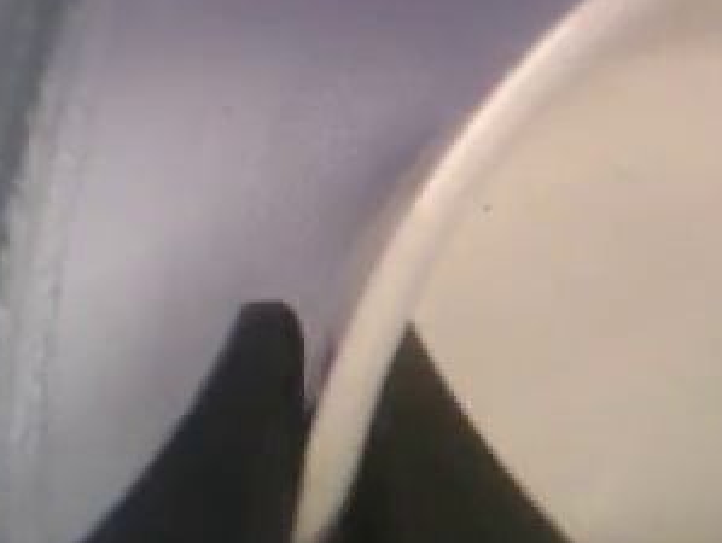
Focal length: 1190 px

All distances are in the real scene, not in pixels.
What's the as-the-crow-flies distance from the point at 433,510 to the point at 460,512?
0.002 m

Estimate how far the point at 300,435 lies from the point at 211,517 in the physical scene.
0.014 m

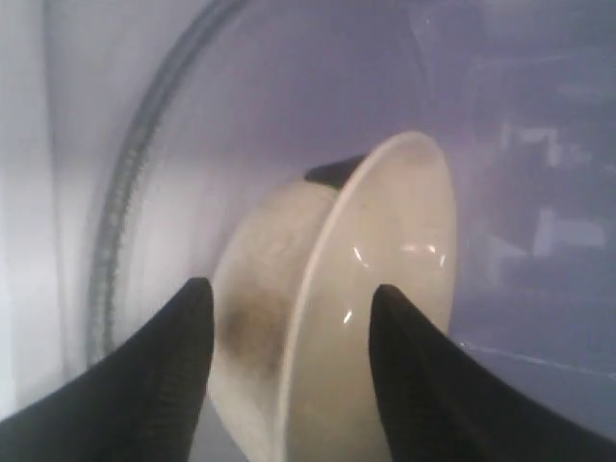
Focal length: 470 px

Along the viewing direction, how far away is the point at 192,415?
0.100 m

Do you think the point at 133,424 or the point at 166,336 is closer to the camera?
The point at 133,424

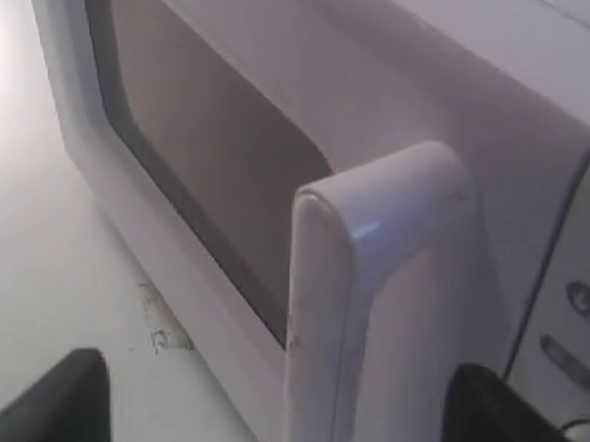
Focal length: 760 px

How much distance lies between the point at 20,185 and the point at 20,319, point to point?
0.109 m

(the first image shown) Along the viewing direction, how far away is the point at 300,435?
0.099 m

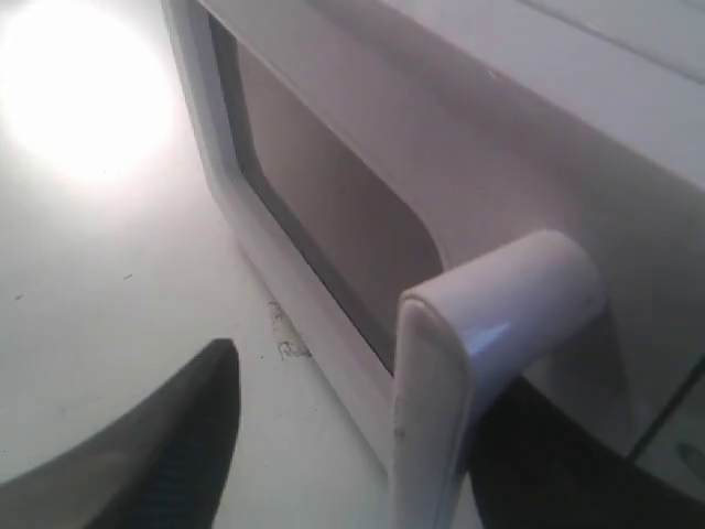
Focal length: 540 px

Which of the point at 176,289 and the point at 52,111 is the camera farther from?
The point at 52,111

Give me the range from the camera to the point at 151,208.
0.439 m

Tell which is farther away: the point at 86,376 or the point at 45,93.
The point at 45,93

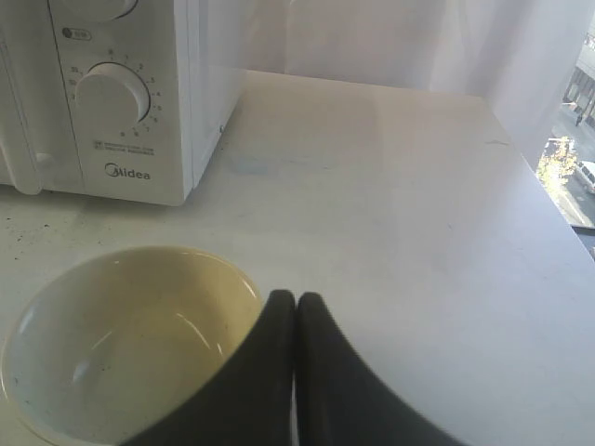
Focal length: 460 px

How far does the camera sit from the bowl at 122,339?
0.276 m

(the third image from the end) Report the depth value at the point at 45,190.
0.473 m

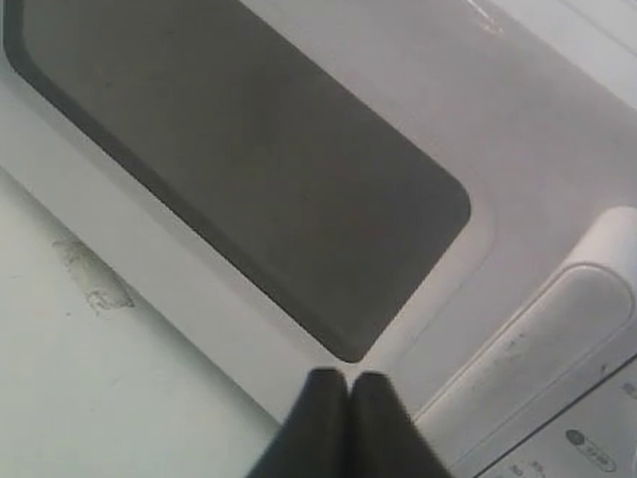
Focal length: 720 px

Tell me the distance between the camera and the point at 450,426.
0.236 m

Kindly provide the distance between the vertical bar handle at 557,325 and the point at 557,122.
0.053 m

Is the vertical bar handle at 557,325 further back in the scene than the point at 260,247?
No

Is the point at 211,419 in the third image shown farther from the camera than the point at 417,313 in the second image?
Yes

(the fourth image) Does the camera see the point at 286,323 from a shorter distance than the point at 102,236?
Yes

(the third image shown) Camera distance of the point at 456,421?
0.109 m

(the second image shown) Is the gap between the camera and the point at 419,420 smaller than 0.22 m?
Yes

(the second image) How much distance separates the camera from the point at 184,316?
0.102 m

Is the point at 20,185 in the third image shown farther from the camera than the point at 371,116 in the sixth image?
Yes

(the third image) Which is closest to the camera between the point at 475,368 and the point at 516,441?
The point at 516,441

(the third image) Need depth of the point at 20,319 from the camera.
0.399 m

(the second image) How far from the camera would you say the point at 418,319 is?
0.106 m

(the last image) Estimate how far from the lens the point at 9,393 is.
0.348 m

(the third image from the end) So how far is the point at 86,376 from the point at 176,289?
0.078 m

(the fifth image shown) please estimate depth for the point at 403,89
0.687 m

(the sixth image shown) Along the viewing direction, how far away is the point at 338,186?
0.253 m

